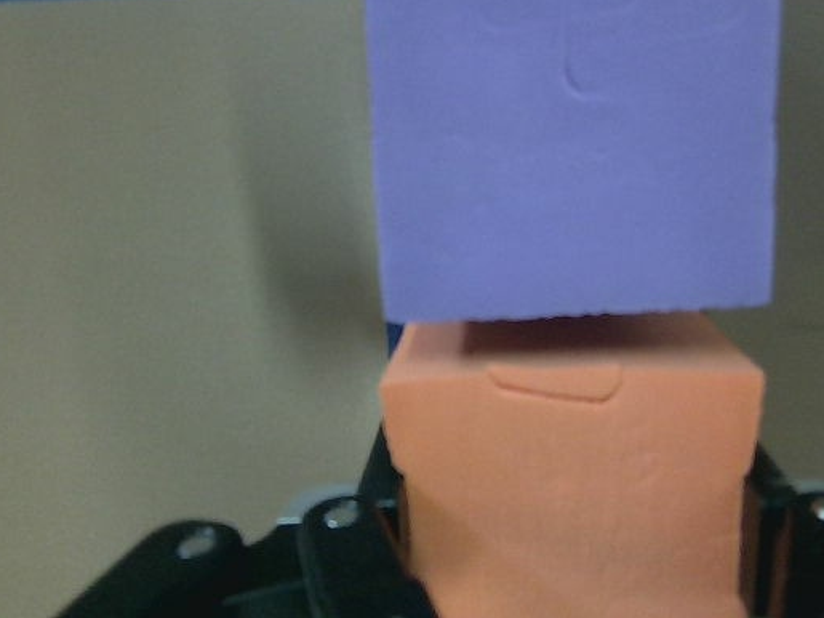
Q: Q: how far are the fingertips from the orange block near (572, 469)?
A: I estimate 4 centimetres.
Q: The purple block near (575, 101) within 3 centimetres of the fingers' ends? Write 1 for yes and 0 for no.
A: 0
